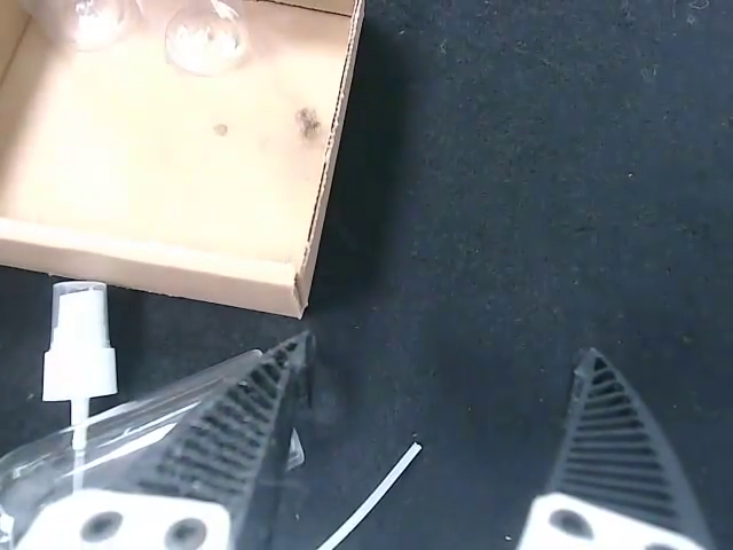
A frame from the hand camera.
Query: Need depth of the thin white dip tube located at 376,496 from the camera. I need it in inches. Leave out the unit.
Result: 7.5
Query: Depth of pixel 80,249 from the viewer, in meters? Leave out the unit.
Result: 0.166
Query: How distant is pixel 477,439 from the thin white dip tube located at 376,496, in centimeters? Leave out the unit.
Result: 4.3
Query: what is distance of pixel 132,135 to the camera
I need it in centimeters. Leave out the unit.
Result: 22.2
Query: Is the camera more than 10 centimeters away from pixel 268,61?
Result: Yes.
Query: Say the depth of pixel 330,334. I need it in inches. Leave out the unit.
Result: 8.1
